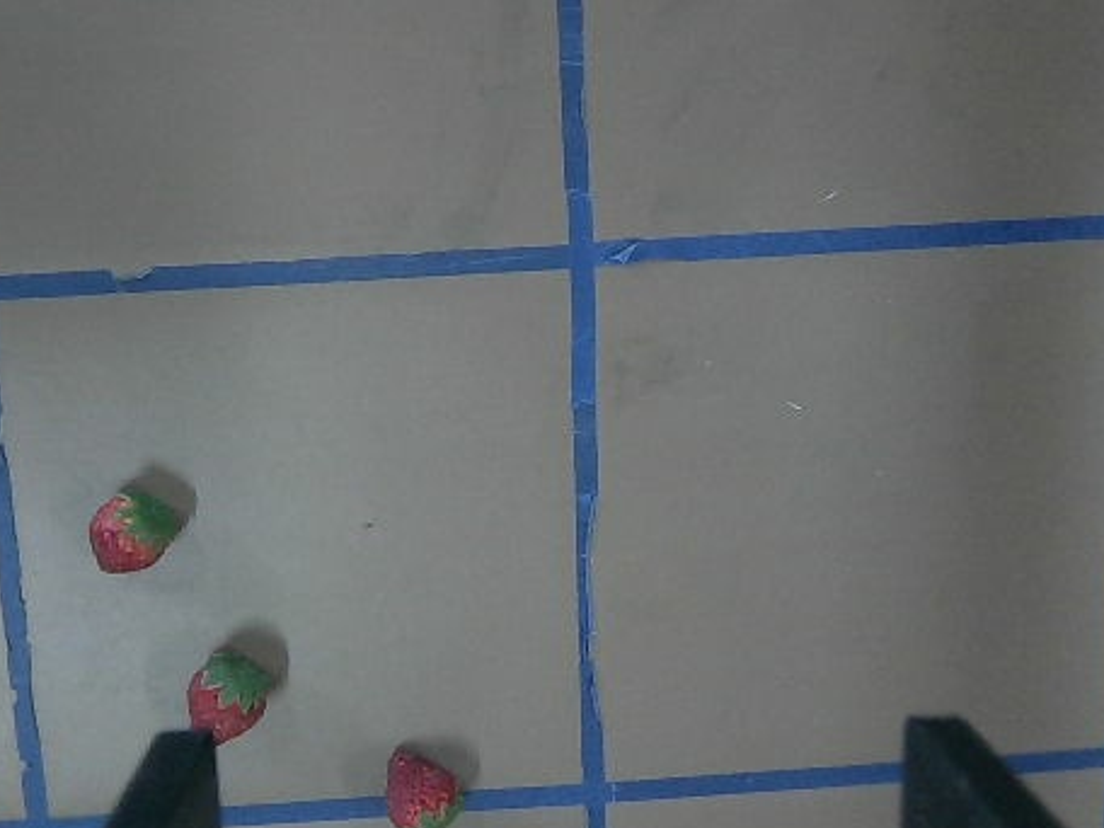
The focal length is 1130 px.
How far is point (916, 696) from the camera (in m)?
0.491
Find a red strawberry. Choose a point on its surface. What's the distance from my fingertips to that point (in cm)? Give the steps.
Where the fingertips would meet: at (553, 750), depth ≈ 16.0 cm
Red strawberry: at (424, 795), depth ≈ 46.3 cm
Forward = object depth − fingertip depth = 46.3 − 16.0 = 30.3 cm
Right of the fingertips ≈ -3.0 cm
Down from the fingertips ≈ 12.7 cm
Distance = √(forward² + right² + down²) = √(30.3² + (-3.0)² + 12.7²) = 33.0 cm
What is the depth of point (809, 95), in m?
0.446
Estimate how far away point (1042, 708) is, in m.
0.494
